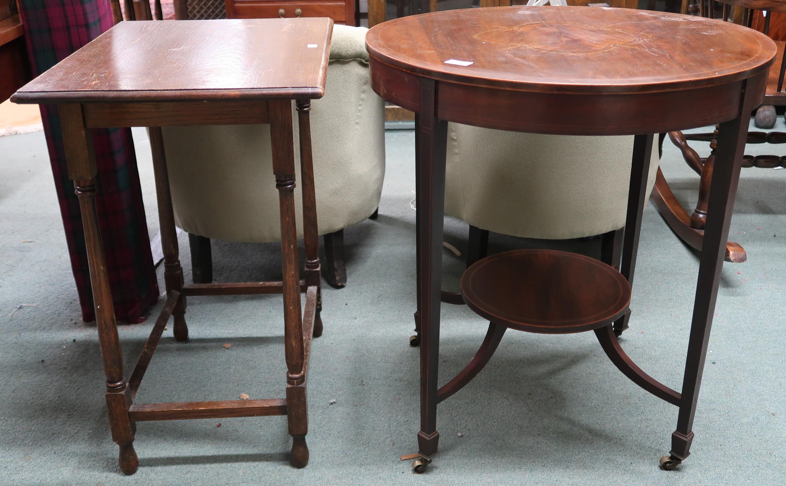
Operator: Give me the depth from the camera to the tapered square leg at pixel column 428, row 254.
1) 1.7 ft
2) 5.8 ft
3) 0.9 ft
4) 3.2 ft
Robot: 2)
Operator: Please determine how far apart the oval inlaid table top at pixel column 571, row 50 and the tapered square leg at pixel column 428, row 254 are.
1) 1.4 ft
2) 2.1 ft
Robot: 1)
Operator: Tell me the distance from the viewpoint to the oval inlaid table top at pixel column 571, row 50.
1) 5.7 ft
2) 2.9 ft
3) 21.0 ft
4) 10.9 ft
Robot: 1)
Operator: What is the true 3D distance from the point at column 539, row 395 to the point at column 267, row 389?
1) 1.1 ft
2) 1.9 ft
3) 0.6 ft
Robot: 2)
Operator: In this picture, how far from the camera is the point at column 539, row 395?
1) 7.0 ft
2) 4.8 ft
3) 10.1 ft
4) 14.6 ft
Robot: 1)
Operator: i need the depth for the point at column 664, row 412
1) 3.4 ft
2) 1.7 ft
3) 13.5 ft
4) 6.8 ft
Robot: 4)
